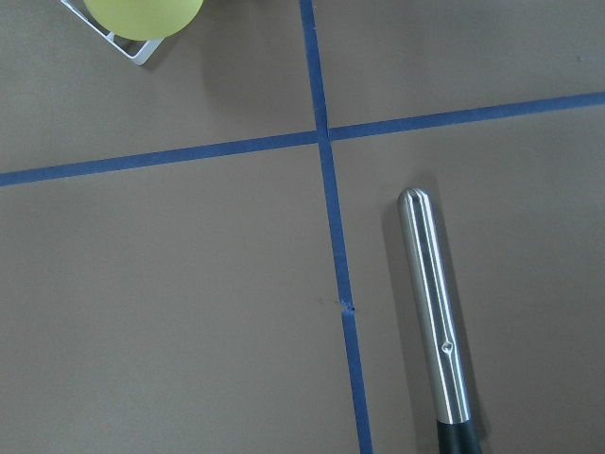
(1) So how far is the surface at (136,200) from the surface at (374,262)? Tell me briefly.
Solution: Around 7.6 in, point to point.
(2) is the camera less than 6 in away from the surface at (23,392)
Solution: No.
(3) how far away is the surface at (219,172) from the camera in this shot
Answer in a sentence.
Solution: It's about 13.5 in away.
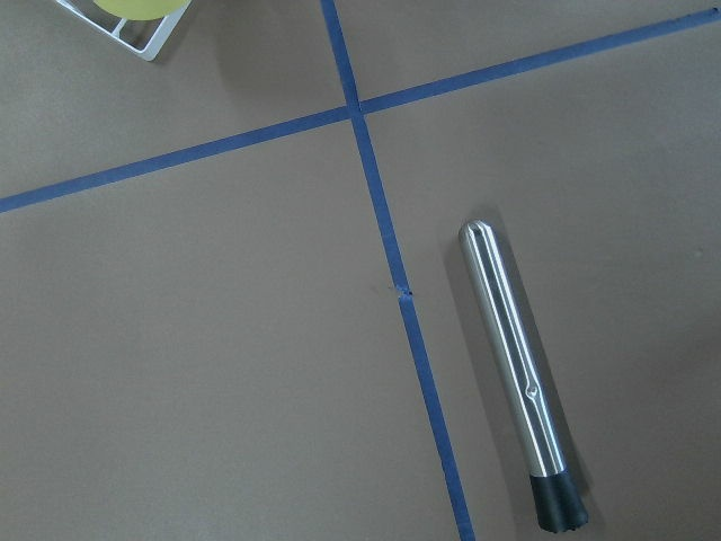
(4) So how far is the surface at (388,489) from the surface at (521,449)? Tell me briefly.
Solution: Around 3.8 in, point to point.
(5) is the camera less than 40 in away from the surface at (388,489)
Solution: Yes.
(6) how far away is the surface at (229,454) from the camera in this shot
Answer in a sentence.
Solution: It's about 14.5 in away.
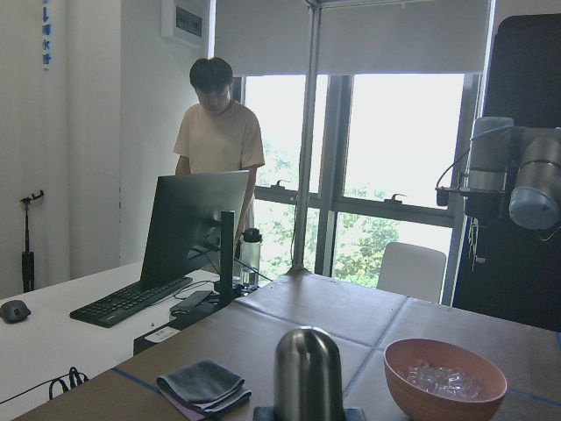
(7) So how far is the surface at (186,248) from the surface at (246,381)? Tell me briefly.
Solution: Around 19.1 in, point to point.
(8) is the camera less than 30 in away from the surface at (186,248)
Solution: No.
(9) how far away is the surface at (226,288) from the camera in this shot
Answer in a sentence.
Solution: It's about 51.3 in away.
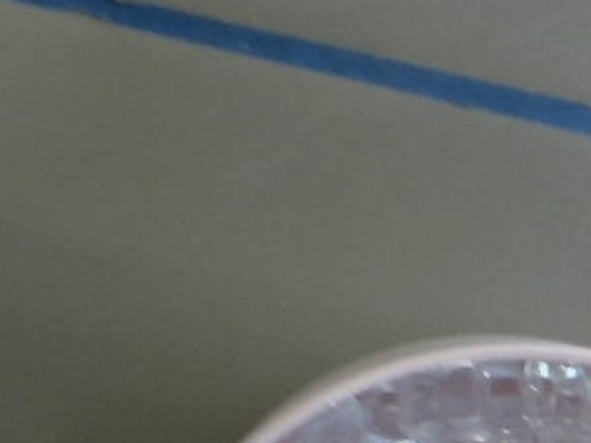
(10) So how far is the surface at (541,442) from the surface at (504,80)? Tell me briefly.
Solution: Around 4.6 in, point to point.
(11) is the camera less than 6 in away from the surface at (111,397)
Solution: No.
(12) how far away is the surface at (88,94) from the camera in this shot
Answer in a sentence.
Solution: It's about 12.2 in away.
